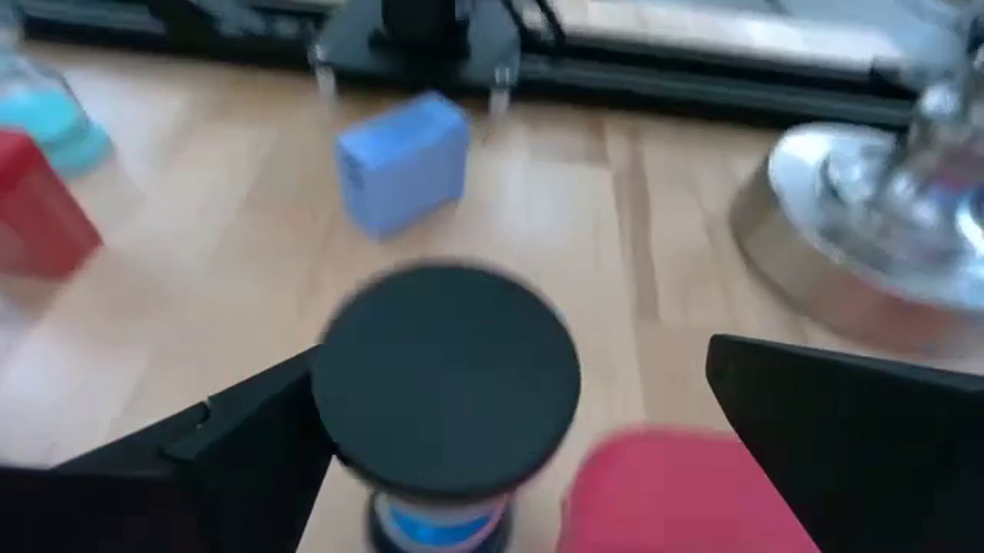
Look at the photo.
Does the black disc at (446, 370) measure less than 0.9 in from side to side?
Nope.
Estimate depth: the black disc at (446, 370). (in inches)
3.4
